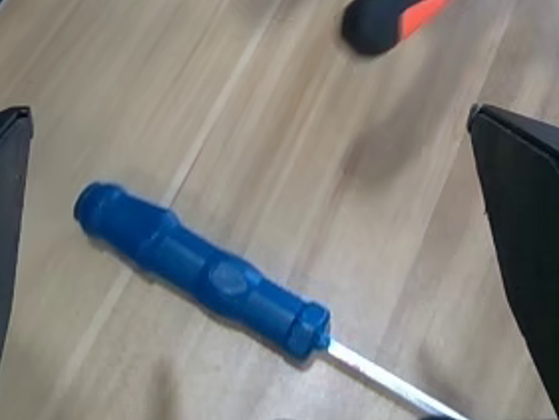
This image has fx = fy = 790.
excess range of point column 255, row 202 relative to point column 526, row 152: 148 mm
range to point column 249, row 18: 285 mm
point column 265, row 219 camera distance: 259 mm
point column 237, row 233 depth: 257 mm
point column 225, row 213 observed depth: 260 mm
